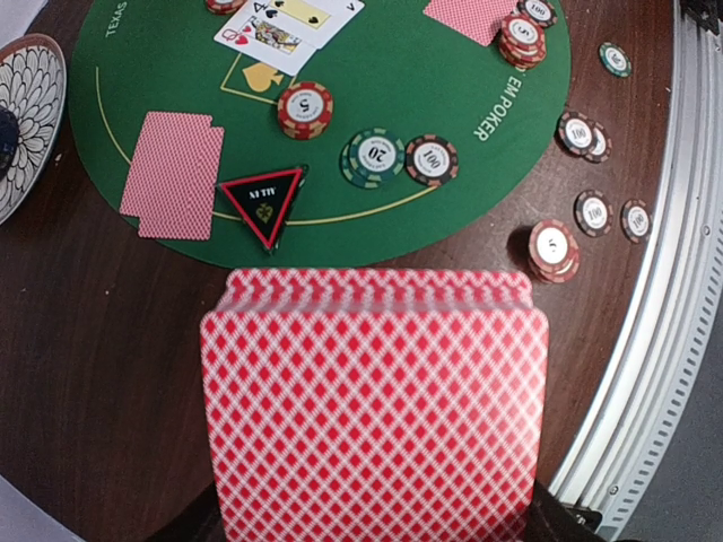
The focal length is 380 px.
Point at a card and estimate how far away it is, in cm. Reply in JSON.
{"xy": [250, 34], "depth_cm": 26.1}
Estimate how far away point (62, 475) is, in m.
0.255
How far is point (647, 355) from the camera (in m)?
0.281
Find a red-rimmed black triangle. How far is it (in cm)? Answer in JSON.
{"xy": [262, 198], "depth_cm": 25.3}
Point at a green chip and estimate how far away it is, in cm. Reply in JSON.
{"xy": [375, 147], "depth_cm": 26.1}
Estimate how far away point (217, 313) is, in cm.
6.2
